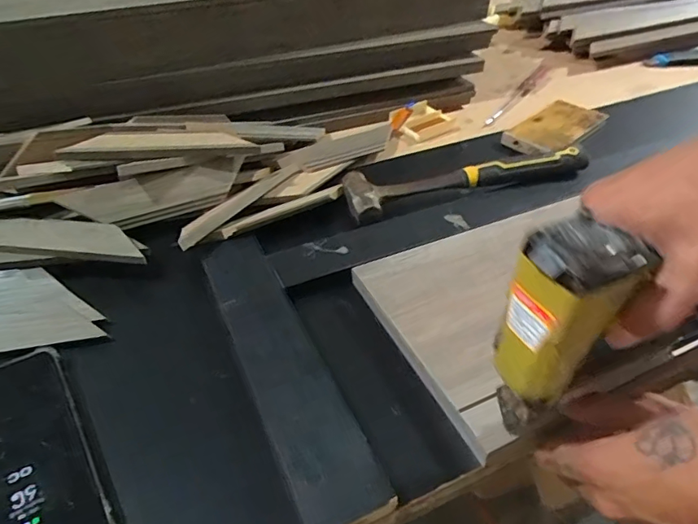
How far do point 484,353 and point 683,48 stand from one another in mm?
864

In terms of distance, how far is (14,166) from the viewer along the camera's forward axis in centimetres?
48.7

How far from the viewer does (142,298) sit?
439 millimetres

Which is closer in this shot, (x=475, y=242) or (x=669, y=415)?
(x=669, y=415)

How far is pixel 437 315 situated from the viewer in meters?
0.405

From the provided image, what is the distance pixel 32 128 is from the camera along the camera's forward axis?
1.728ft

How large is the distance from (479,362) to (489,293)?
0.252 ft

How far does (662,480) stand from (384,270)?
0.249m

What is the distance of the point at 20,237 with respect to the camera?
43.9cm

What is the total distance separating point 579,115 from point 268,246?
487 millimetres

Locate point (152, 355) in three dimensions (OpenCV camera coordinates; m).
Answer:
(-0.154, 0.073, 0.388)

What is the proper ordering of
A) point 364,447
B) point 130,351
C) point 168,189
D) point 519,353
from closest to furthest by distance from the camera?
point 519,353 < point 364,447 < point 130,351 < point 168,189

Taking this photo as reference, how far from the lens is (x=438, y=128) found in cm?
67.3

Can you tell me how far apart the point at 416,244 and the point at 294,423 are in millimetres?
219

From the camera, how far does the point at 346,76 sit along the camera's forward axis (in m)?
0.656

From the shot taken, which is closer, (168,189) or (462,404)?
(462,404)

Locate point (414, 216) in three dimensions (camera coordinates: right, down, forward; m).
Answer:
(0.068, -0.047, 0.511)

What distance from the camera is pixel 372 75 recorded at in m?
0.669

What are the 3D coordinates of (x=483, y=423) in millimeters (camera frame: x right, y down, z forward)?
(89, 107, 329)

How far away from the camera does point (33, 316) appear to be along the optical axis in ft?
1.277

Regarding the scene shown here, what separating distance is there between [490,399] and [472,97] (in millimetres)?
539

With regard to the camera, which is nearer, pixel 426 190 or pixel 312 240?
pixel 312 240

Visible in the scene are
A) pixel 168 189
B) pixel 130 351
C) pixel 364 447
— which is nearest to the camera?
pixel 364 447
